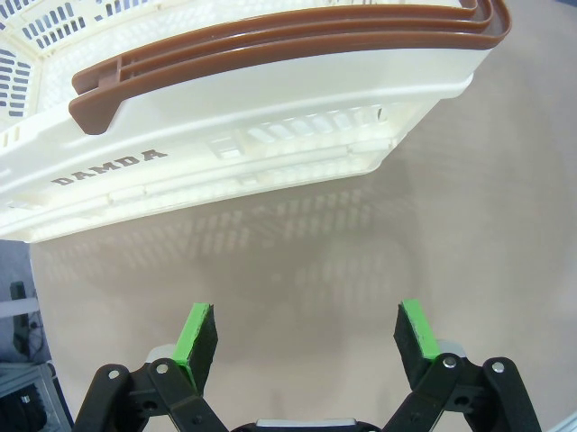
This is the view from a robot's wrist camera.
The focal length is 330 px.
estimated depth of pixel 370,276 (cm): 28
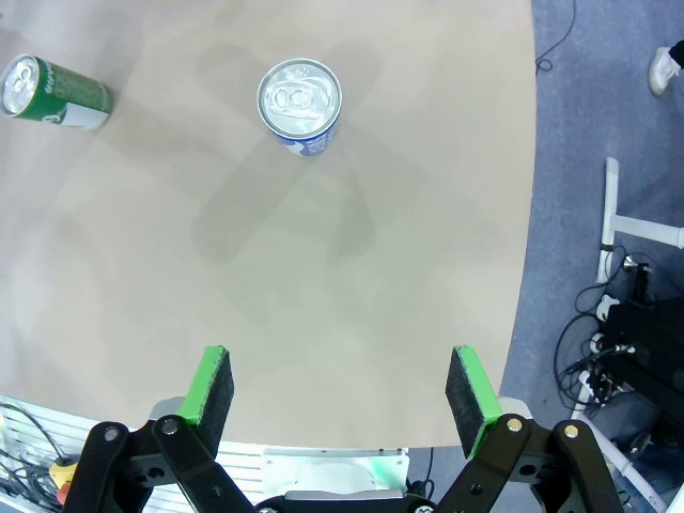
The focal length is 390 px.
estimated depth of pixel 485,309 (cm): 40
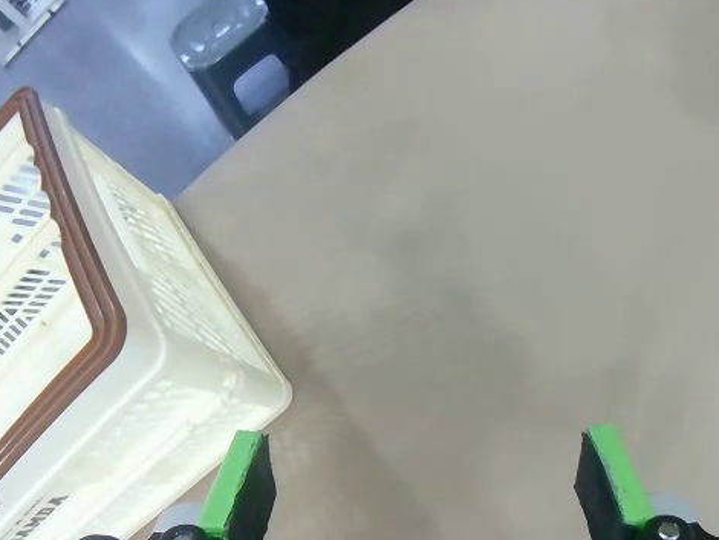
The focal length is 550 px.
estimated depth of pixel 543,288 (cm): 39
